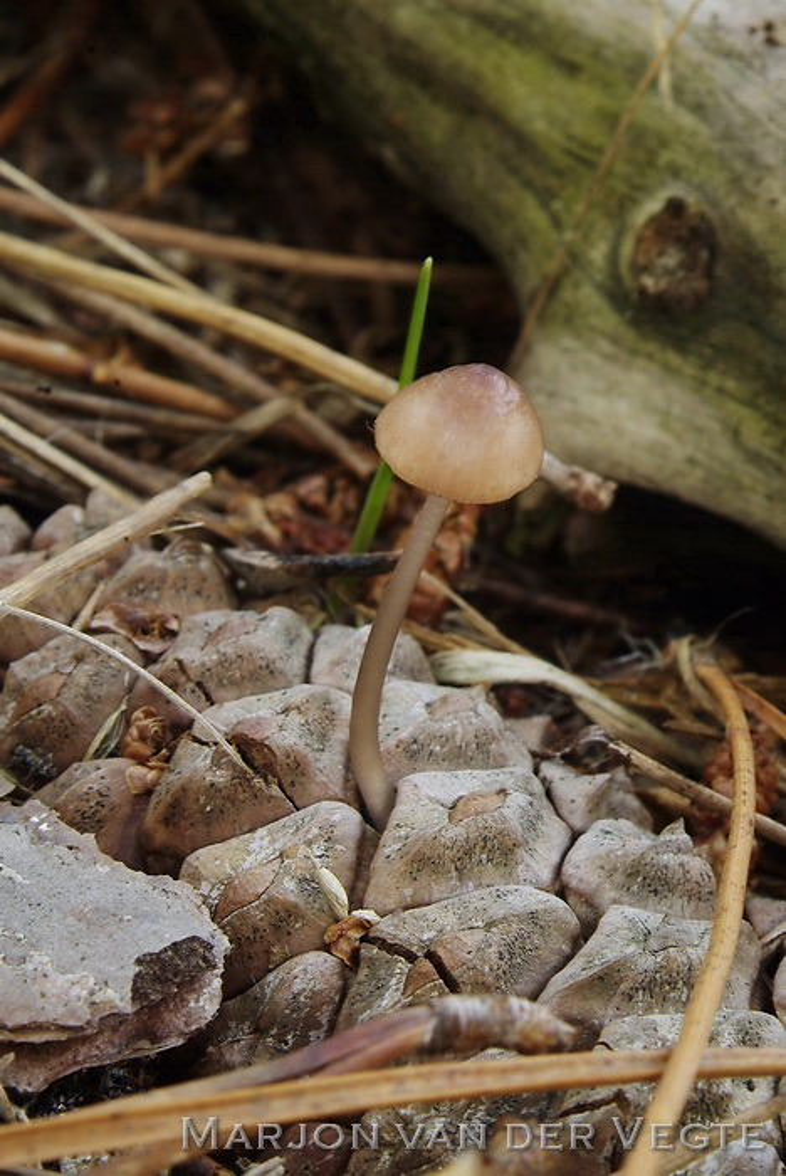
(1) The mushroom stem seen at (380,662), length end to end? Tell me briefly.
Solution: 2.5 centimetres end to end.
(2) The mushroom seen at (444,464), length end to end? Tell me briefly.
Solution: 3.2 centimetres end to end.
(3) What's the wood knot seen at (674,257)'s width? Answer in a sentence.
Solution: I'd estimate 0.8 centimetres.
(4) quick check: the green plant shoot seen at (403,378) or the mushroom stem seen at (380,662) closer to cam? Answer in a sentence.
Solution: Pretty sure it's the mushroom stem.
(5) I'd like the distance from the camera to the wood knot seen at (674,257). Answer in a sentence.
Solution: I'd estimate 15.7 centimetres.
